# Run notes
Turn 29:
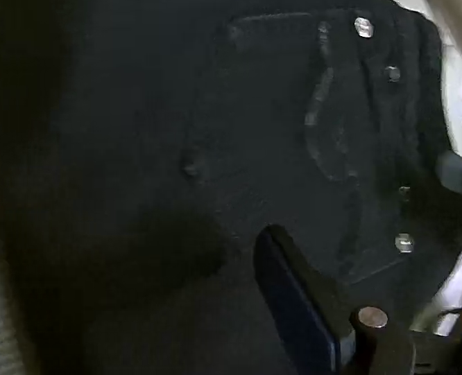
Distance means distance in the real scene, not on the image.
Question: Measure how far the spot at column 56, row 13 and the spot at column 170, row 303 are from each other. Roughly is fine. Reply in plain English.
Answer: They're about 91 millimetres apart.

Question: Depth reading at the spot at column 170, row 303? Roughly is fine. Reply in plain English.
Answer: I'd estimate 121 millimetres.

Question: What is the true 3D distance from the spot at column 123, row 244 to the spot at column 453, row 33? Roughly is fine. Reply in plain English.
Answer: Somewhere around 866 millimetres.

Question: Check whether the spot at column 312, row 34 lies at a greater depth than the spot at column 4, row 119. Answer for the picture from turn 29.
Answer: yes

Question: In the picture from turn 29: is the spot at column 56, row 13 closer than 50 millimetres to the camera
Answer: no

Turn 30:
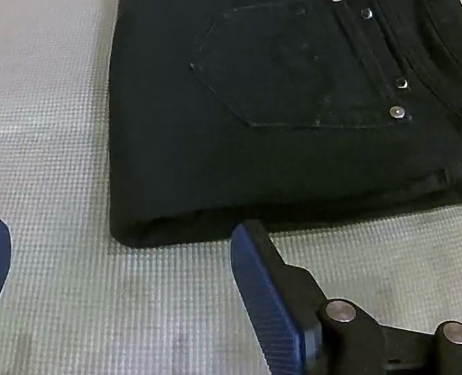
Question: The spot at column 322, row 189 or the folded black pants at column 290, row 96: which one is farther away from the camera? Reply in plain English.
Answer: The folded black pants at column 290, row 96, I'd say.

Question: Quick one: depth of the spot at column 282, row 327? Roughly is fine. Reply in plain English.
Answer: Approximately 86 millimetres.

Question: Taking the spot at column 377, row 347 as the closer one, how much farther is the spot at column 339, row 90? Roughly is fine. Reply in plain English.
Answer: About 185 millimetres.

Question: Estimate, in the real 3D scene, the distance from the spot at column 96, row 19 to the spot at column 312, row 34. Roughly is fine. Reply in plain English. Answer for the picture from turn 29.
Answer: 97 millimetres or so.

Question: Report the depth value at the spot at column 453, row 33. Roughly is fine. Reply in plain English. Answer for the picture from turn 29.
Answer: 755 millimetres or so.

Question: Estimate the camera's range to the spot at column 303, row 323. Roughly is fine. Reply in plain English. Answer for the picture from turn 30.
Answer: Close to 83 millimetres.

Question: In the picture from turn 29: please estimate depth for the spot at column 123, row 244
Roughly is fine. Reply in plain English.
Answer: Estimated at 116 millimetres.

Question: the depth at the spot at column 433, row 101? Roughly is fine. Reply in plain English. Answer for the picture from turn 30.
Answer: The spot at column 433, row 101 sits about 254 millimetres away.

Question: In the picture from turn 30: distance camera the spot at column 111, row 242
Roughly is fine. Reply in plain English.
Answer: Its depth is about 224 millimetres.

